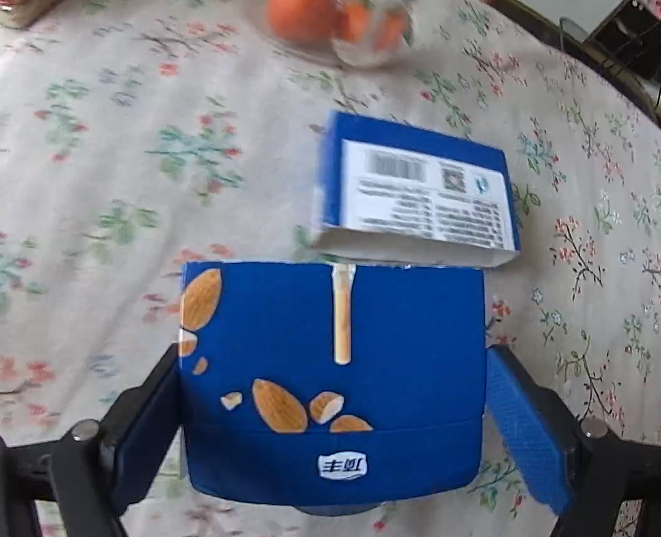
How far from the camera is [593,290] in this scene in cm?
20.6

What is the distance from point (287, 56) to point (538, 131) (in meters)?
0.176

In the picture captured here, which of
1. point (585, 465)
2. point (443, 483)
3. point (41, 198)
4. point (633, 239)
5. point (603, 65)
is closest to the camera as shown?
point (585, 465)

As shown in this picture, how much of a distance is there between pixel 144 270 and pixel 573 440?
0.153 metres

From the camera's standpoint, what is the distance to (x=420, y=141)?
0.162m

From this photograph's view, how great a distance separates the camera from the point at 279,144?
0.173 meters

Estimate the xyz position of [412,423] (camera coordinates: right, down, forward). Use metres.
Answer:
(0.024, 0.045, 0.105)

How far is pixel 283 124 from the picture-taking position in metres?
0.176

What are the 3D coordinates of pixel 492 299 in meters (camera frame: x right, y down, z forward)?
(0.081, 0.016, 0.183)

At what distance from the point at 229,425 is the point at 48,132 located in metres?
0.162

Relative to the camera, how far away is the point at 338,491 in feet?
0.326

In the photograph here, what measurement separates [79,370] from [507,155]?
0.250 meters

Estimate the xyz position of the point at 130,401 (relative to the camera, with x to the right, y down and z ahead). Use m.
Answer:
(-0.049, 0.034, 0.083)

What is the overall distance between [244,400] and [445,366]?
0.194 feet

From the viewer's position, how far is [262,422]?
0.330ft

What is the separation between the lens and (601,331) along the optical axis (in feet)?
0.653

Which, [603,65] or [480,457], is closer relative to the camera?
[480,457]

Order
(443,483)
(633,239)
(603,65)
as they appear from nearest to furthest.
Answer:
(443,483), (633,239), (603,65)

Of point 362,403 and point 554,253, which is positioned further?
point 554,253

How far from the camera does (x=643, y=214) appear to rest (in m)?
0.247

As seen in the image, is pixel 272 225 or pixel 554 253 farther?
pixel 554 253

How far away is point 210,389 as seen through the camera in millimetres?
101

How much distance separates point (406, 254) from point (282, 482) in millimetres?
103
